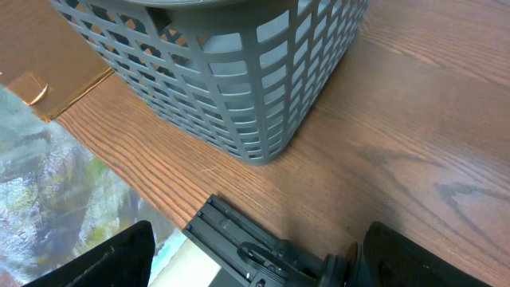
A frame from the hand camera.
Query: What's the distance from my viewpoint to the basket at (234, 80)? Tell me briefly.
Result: The basket sits about 18.5 centimeters away.
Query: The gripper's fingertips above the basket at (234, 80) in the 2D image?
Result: No.
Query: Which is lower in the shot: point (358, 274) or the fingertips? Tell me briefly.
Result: In the shot, point (358, 274) appears lower than the fingertips.
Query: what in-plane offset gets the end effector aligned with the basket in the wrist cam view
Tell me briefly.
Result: 1.5 centimeters left and 3.2 centimeters up, roughly.
